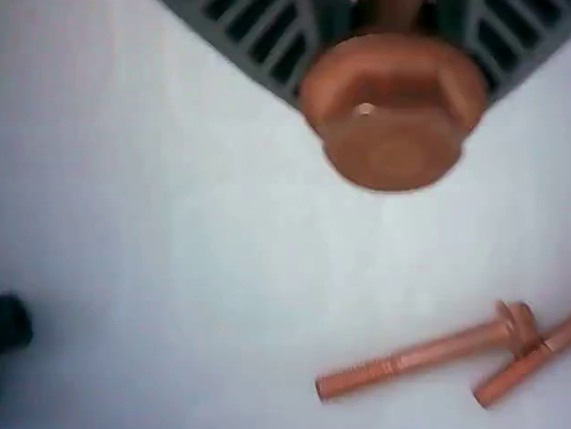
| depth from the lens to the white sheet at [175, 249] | 30.1 cm |
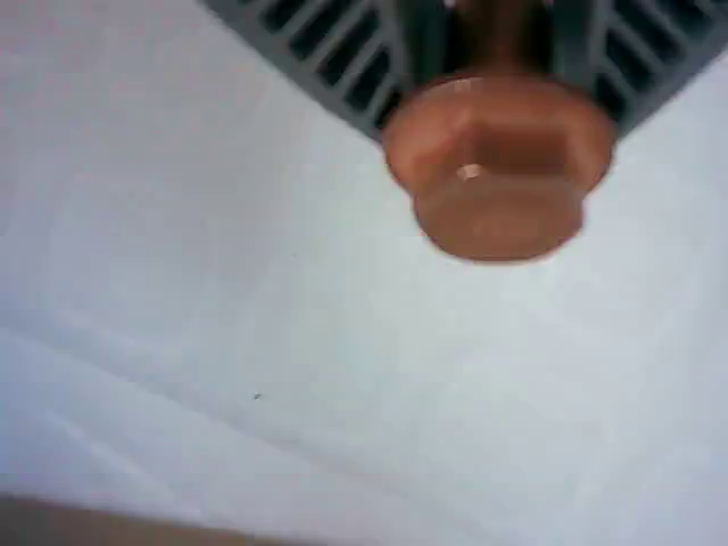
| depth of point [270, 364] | 29.6 cm |
